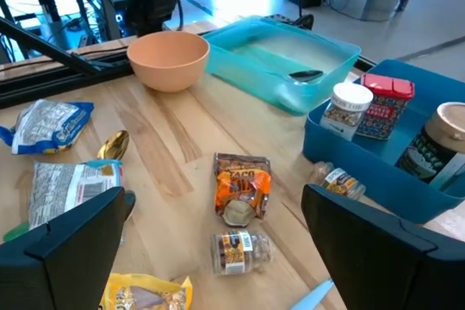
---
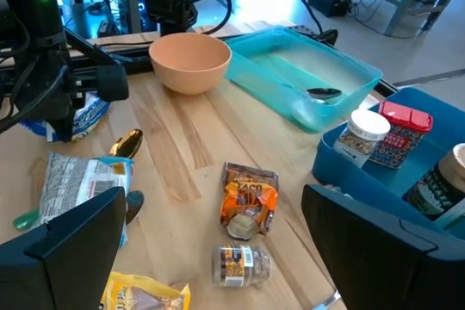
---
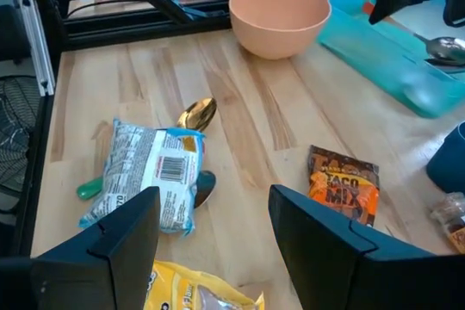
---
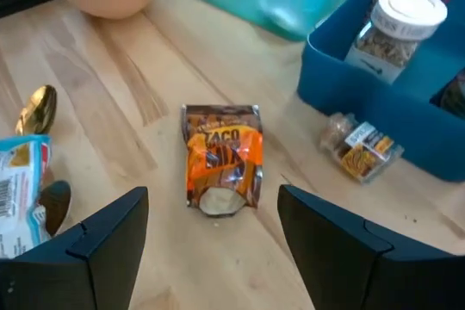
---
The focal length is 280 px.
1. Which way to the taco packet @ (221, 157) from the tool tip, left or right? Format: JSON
{"value": "right"}
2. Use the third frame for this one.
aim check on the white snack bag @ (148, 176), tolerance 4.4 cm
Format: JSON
{"value": false}
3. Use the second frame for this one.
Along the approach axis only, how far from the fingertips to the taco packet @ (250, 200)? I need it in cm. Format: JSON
{"value_cm": 20.9}
